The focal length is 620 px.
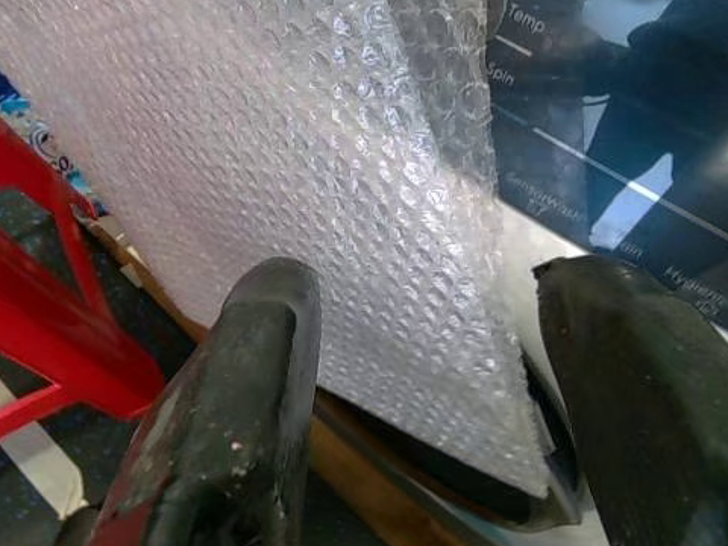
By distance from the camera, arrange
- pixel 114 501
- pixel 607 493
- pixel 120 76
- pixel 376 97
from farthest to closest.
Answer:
1. pixel 120 76
2. pixel 376 97
3. pixel 607 493
4. pixel 114 501

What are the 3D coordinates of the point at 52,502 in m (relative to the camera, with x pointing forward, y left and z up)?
(0.755, 0.388, -0.285)

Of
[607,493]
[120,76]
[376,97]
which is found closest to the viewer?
[607,493]

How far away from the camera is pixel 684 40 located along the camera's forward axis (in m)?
0.15

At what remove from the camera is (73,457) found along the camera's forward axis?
30.41 inches

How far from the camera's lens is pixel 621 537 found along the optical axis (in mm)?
78

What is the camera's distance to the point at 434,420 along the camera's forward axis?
28.5cm

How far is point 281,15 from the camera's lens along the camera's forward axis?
0.508ft

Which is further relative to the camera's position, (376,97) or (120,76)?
(120,76)

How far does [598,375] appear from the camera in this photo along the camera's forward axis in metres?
0.08

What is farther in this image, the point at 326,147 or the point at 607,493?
the point at 326,147

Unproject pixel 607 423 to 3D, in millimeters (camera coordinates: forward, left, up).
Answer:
(80, -30, -19)

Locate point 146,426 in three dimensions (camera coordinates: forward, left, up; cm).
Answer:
(6.4, 2.3, -1.6)

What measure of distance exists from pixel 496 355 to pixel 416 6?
118mm

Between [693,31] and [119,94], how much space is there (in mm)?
198

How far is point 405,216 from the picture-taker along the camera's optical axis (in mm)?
185

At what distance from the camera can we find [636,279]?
0.276 ft

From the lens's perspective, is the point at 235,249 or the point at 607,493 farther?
the point at 235,249

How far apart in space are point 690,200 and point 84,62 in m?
0.22

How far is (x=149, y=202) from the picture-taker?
29.9cm

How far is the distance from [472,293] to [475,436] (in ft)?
0.32

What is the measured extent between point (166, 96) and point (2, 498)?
0.76 m

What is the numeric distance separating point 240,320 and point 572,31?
130 mm
